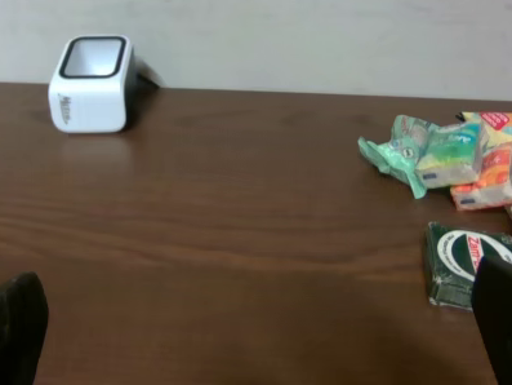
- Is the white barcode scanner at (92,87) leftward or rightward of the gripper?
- Left
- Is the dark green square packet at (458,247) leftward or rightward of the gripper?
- Right
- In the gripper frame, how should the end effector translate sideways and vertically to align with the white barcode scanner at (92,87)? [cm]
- 18.4 cm left / 6.1 cm down
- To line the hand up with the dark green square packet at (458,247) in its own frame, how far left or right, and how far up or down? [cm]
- 15.6 cm right / 12.7 cm down
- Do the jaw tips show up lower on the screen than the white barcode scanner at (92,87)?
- Yes
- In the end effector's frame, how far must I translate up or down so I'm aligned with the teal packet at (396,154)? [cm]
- 10.7 cm down
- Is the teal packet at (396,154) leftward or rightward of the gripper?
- Right
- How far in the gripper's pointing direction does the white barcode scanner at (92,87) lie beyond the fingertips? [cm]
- Approx. 39.1 cm
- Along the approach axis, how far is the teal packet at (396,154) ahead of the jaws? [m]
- Approx. 0.310 m
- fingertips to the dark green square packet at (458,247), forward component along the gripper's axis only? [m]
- Approx. 0.186 m
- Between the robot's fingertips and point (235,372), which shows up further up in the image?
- The robot's fingertips
